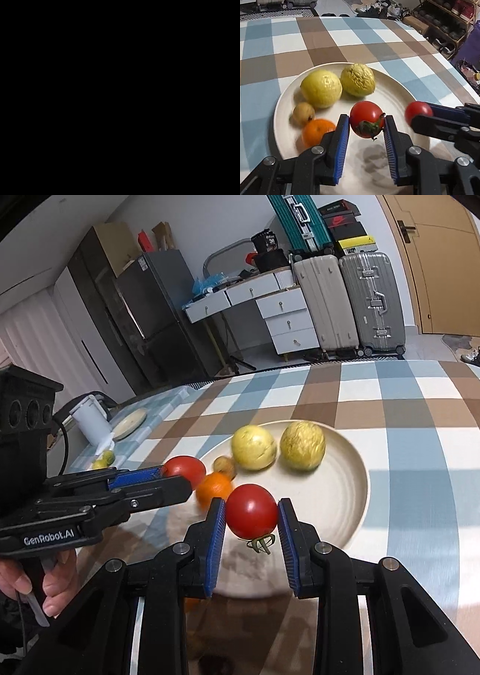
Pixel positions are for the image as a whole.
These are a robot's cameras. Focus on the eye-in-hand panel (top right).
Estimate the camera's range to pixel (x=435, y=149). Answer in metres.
Roughly 0.220 metres.
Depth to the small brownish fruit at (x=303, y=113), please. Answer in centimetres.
Roughly 17.4 centimetres.
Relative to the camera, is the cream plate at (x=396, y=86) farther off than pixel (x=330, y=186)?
Yes.
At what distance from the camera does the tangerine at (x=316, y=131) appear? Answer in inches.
Roughly 6.2 inches.
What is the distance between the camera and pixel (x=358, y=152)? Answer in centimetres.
Roughly 18.9 centimetres.
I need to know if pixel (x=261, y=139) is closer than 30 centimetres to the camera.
Yes.
